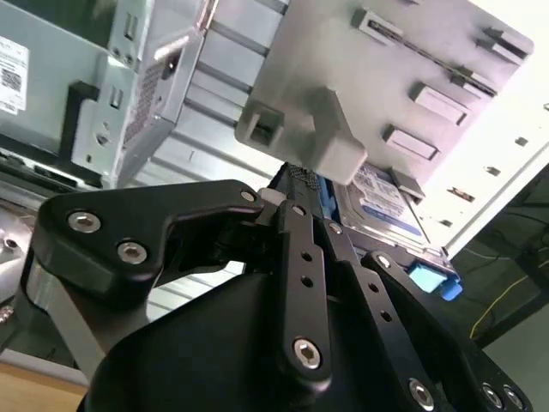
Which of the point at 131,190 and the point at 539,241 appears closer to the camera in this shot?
the point at 131,190

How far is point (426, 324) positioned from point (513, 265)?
174.0cm

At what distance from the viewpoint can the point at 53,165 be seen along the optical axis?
0.210 meters

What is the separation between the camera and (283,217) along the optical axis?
112 mm

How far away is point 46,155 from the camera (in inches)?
8.32

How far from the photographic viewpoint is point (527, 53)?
0.289 m

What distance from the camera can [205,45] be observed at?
0.323 m

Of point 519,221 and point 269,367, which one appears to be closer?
point 269,367

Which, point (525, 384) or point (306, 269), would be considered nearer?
point (306, 269)

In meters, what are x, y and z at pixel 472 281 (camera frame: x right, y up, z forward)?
(0.919, -0.357, 1.555)

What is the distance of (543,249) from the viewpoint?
4.530 feet

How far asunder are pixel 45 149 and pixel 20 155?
1.4 centimetres

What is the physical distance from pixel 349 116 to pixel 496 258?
58.15 inches

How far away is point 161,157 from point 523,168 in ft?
1.346

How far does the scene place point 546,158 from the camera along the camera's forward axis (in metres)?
0.369

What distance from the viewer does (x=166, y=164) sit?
393mm

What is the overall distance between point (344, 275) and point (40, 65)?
0.198 meters

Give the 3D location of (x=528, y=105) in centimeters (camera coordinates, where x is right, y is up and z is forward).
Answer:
(26.0, 10.1, 34.2)

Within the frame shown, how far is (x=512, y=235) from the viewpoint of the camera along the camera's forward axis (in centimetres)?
136.5

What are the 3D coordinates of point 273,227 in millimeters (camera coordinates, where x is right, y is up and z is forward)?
(0, -7, 113)

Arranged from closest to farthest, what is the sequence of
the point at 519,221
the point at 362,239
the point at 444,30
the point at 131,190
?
the point at 131,190 → the point at 362,239 → the point at 444,30 → the point at 519,221

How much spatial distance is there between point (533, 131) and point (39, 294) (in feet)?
1.450

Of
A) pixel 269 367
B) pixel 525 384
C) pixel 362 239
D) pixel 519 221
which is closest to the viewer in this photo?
pixel 269 367
